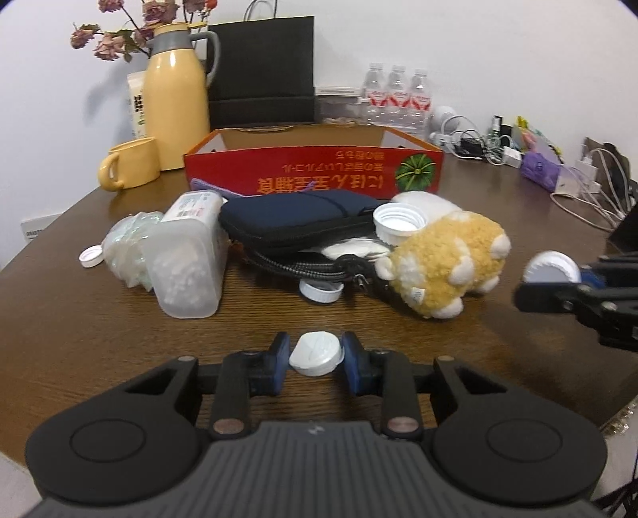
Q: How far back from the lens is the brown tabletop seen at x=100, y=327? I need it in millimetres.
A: Approx. 175 mm.
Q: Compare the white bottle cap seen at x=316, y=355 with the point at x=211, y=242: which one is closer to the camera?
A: The white bottle cap seen at x=316, y=355.
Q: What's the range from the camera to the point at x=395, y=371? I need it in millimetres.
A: Approx. 89 mm.
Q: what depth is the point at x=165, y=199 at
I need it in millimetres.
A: Approx. 388 mm.
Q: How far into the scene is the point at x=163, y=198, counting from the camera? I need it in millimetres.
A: Approx. 392 mm.
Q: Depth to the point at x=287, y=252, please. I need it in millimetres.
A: Approx. 190 mm.
